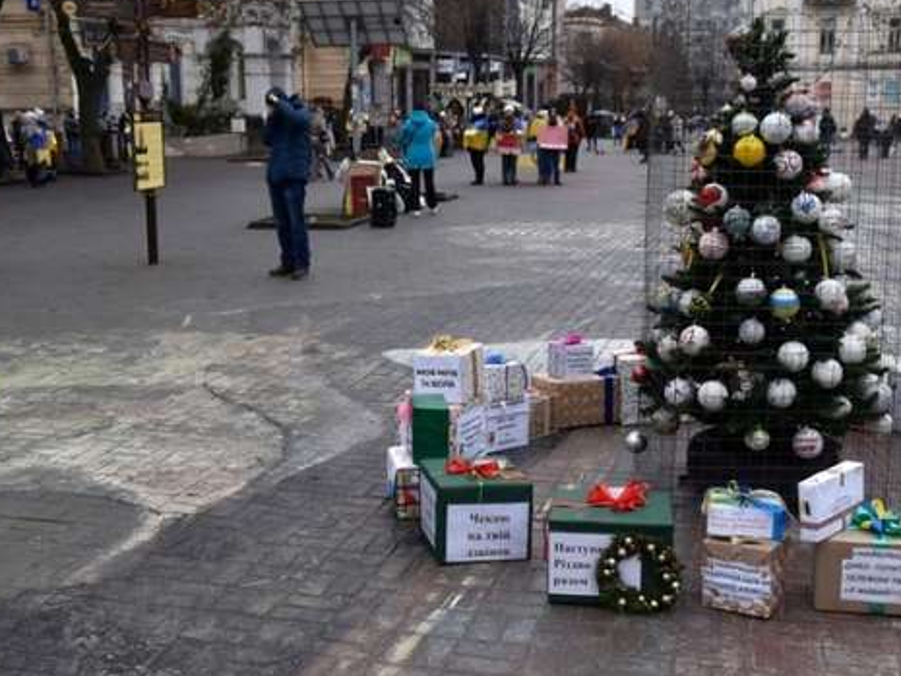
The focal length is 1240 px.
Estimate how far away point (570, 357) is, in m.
7.277
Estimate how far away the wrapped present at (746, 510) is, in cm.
476.2
